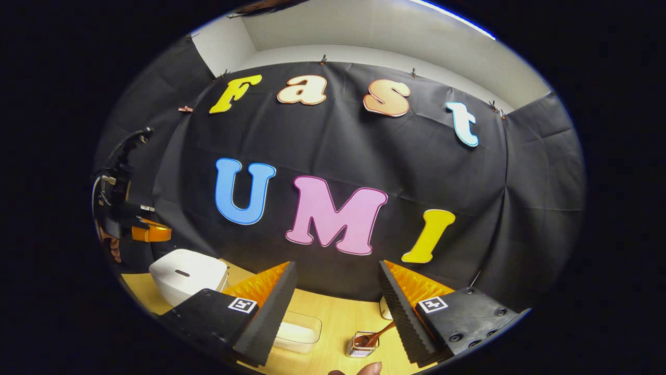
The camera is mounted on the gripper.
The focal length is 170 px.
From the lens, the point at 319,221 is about 62.5 centimetres away.
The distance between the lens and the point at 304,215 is 62.6 centimetres.
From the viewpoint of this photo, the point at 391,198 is 61.5 centimetres away.
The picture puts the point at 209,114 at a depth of 62.9 centimetres.
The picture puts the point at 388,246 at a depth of 63.0 centimetres.
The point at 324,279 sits 67.4 centimetres from the camera.
